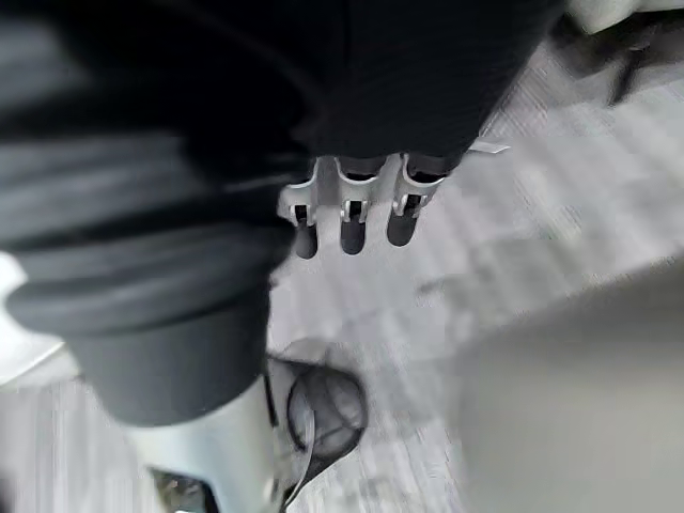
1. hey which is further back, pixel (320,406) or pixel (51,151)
Pixel (320,406).
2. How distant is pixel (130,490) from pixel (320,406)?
57.6 cm.
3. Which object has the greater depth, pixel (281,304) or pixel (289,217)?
Pixel (281,304).
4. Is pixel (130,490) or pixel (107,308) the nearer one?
Pixel (107,308).
